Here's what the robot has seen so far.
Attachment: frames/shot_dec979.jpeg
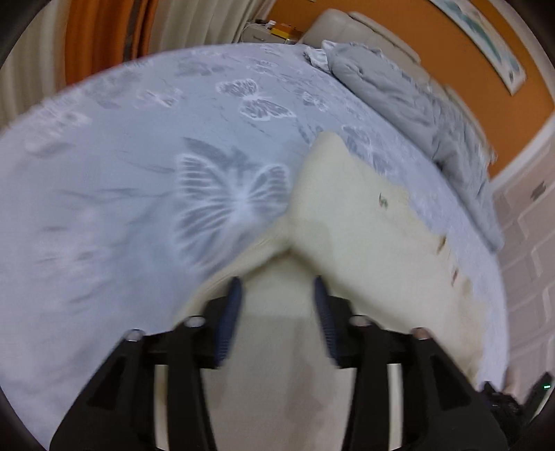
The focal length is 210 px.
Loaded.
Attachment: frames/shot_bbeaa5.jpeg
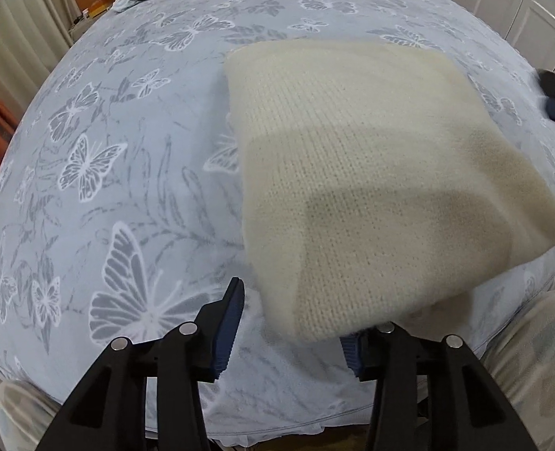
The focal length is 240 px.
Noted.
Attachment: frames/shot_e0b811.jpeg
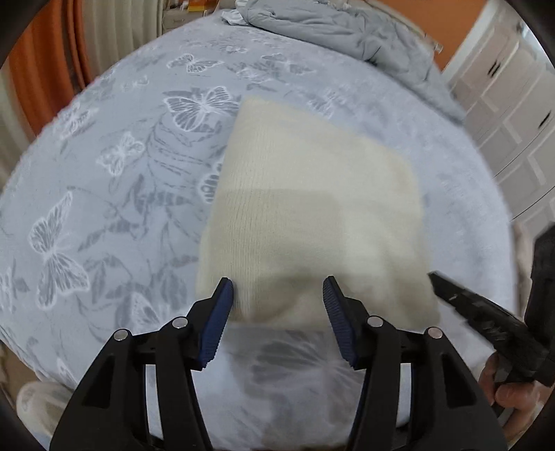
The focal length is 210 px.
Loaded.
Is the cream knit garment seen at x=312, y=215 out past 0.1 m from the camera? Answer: yep
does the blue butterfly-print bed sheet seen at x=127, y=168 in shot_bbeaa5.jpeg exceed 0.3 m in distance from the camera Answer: nope
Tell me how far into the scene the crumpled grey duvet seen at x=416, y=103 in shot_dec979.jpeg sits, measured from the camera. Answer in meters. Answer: 0.804 m or so.
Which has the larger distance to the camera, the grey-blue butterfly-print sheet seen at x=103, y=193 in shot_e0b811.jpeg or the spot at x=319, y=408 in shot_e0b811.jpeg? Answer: The grey-blue butterfly-print sheet seen at x=103, y=193 in shot_e0b811.jpeg is further away.
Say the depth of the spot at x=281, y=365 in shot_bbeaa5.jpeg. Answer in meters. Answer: I'd estimate 0.153 m.
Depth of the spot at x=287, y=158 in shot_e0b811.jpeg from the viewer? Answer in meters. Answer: 0.197 m or so.
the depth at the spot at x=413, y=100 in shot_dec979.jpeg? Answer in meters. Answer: Somewhere near 0.766 m.
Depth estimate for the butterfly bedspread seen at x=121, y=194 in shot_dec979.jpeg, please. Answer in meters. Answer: I'd say 0.132 m.
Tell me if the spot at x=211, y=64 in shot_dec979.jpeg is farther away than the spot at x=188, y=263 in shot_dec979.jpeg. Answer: yep
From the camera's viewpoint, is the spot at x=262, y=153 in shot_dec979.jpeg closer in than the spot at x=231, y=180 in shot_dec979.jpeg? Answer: nope
